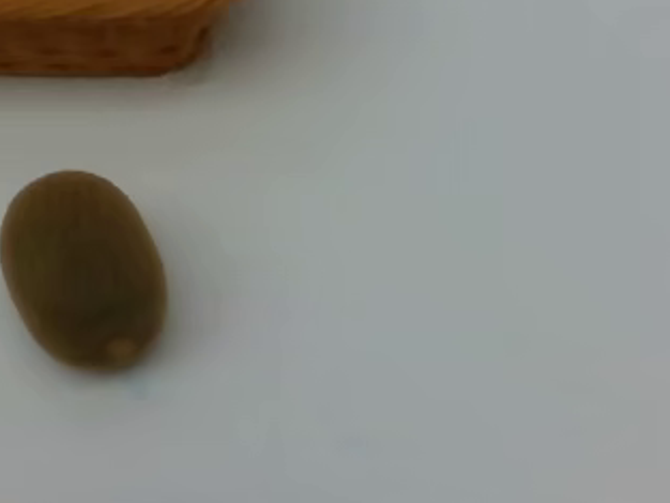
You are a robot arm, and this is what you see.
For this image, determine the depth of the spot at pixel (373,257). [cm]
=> 48.1 cm.
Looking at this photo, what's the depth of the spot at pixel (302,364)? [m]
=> 0.451 m.
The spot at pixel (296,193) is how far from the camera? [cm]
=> 50.0 cm.
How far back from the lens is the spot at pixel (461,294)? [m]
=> 0.473 m.
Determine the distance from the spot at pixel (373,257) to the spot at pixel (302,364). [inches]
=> 2.1 in.
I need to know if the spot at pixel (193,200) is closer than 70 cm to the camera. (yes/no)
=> Yes.
